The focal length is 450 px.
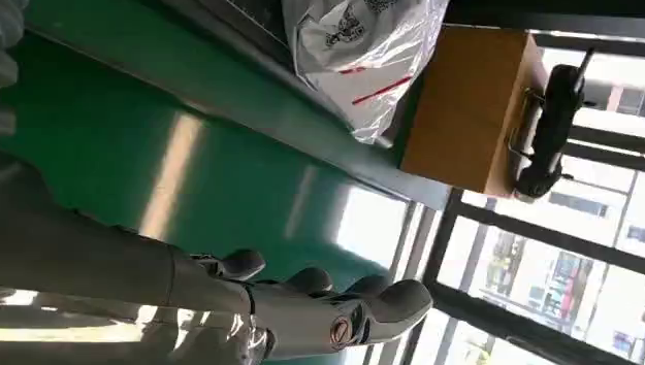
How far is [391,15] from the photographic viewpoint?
0.266 metres

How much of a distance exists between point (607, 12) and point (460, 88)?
7.92 inches

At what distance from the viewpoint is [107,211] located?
0.931 ft

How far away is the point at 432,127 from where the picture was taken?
58.0 centimetres

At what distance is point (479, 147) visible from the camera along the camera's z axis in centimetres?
55.3

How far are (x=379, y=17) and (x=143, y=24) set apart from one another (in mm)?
139

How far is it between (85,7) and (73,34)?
0.049 feet

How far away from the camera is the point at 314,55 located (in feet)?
0.898

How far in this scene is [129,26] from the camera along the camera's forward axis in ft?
0.797

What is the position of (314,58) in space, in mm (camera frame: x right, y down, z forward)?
(-5, -78, 275)

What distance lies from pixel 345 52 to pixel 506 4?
0.773ft

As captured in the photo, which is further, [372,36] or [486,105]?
[486,105]

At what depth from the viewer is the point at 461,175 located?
563 millimetres

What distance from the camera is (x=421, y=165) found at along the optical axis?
58.7 cm

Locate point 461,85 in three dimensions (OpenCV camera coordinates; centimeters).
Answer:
(17.6, -12.4, 56.3)
